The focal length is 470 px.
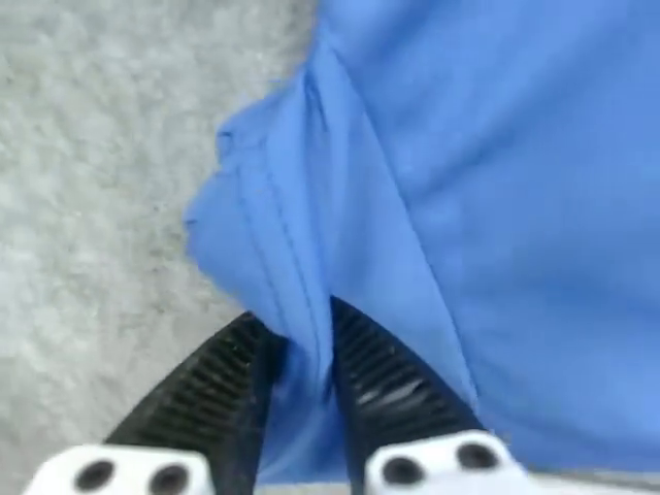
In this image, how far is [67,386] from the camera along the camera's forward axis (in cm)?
15.5

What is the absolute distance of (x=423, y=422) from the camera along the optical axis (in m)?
0.09

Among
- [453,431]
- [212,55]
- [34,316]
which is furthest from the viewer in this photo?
[34,316]

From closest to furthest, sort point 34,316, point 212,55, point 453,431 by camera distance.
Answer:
1. point 453,431
2. point 212,55
3. point 34,316

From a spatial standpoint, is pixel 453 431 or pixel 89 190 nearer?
pixel 453 431

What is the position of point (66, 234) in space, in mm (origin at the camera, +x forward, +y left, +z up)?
(128, 70, 2)

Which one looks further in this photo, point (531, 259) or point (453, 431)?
point (531, 259)

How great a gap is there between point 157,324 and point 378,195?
0.08 m

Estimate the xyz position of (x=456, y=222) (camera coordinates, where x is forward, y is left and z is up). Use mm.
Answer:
(120, -34, 5)

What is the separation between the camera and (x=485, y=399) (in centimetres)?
14.3

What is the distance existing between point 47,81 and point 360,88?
2.85 inches

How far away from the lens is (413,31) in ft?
0.33

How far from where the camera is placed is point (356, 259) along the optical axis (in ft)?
0.41

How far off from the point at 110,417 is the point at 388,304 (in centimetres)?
10.6

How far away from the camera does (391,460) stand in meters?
0.07

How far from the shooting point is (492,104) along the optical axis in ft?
0.35

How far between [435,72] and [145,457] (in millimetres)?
93

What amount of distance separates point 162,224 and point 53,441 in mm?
103

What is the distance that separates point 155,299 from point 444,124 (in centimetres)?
9.4

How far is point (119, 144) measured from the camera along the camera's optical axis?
4.55 inches

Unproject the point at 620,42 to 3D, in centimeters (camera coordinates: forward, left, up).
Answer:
(9.8, -6.2, 4.2)

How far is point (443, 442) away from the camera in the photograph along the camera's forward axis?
78 mm

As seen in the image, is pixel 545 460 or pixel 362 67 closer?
pixel 362 67
